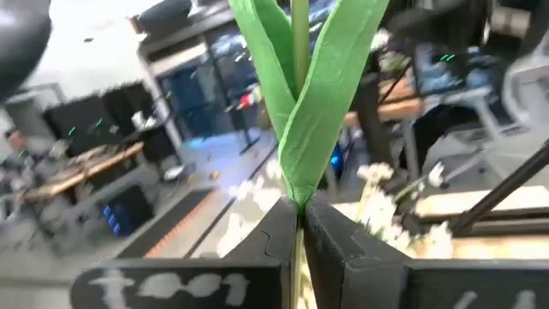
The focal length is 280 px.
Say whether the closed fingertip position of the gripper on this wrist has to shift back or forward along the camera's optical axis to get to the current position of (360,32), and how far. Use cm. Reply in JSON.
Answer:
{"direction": "back", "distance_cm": 2.4}

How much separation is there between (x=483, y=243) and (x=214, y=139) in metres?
4.852

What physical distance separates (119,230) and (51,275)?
0.694 meters

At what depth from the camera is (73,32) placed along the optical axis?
366.7cm

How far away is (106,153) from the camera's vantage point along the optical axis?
3.325 metres

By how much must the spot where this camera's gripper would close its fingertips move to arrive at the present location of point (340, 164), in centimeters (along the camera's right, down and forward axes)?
(63.6, 5.7, 270.6)

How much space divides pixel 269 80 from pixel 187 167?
14.908 ft

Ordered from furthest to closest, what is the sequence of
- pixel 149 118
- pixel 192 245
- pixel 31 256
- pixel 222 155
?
pixel 222 155 → pixel 149 118 → pixel 31 256 → pixel 192 245

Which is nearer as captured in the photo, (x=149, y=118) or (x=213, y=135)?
(x=149, y=118)

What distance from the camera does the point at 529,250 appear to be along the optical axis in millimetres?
553

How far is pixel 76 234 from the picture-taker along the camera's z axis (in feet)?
9.192

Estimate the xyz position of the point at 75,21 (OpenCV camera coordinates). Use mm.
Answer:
(-2658, -1790, 3641)

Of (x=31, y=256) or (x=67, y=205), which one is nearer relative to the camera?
(x=67, y=205)

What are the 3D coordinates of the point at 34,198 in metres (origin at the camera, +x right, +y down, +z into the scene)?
(-2.365, 0.409, 2.688)

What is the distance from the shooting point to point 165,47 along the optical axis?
468.5cm

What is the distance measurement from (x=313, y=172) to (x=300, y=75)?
3.3cm

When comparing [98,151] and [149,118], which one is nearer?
[98,151]

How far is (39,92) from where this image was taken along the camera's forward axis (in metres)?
3.376

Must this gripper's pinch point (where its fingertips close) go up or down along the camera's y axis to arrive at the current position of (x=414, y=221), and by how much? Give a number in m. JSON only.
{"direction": "down", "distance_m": 0.144}

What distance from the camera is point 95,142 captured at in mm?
3539

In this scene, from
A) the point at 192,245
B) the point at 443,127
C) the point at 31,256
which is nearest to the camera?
the point at 443,127

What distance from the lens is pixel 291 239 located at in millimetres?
69

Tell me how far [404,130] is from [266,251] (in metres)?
1.993

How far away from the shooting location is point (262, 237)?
69 mm

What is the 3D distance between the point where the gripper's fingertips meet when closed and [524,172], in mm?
650

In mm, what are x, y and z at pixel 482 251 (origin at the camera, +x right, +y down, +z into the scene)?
(436, 201, 581)

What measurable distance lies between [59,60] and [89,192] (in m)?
1.934
